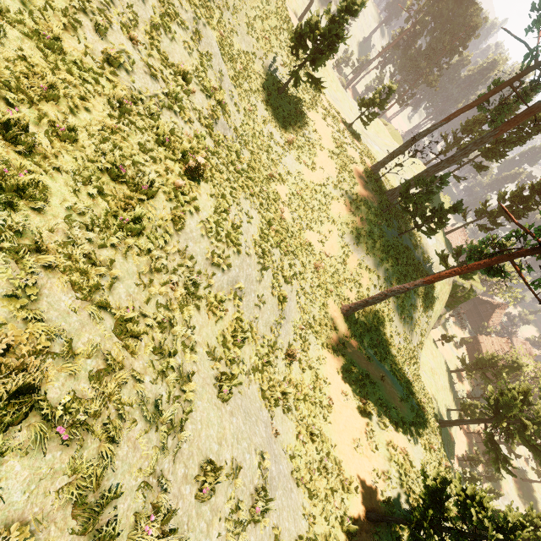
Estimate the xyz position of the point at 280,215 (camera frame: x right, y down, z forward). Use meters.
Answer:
(0.64, -3.62, 17.94)

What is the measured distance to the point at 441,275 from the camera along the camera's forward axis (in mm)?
15984

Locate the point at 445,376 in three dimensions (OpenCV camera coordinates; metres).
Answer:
(29.93, 18.10, 46.16)

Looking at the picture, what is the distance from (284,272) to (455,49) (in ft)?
258

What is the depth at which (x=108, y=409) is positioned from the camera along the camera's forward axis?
343 centimetres

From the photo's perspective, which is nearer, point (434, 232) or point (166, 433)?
point (166, 433)

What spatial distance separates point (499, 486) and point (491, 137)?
208 feet

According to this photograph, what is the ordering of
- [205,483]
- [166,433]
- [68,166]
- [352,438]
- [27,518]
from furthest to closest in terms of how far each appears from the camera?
[352,438], [68,166], [205,483], [166,433], [27,518]

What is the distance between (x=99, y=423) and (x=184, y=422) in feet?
5.20

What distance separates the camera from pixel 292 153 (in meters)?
23.2

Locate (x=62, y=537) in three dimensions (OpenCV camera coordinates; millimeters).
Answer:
(-1892, 2432, 2467)

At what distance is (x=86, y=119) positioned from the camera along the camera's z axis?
18.9 ft

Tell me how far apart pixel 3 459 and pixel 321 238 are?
20764 millimetres

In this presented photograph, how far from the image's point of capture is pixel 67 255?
12.9ft

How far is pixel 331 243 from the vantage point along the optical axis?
22250mm

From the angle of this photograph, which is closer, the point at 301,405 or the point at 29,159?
the point at 29,159

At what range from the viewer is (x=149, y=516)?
3.33 m

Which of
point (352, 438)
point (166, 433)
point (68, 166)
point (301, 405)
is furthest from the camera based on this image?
point (352, 438)

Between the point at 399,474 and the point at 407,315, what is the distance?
17.2 meters

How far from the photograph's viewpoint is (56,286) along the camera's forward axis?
11.9ft

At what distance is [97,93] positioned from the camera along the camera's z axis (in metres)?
6.52

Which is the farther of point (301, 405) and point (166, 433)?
point (301, 405)

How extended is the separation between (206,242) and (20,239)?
4.90m
